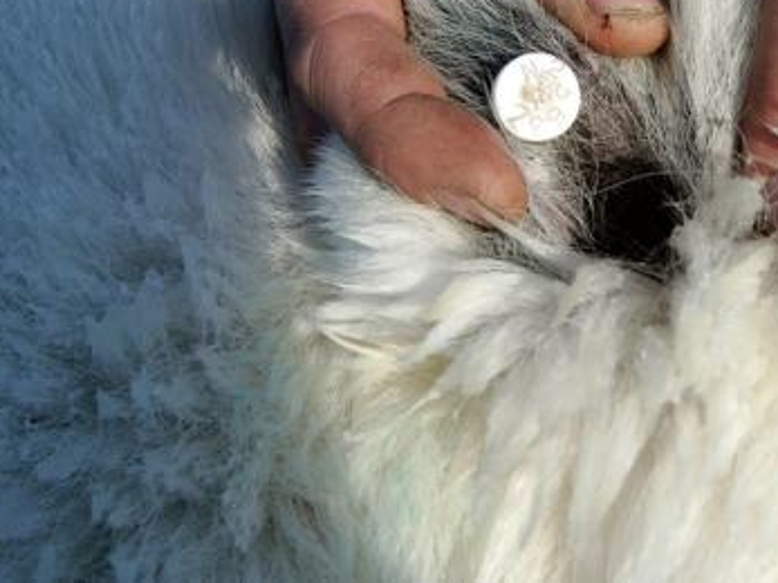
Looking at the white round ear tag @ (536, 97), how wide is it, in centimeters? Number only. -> 1.7
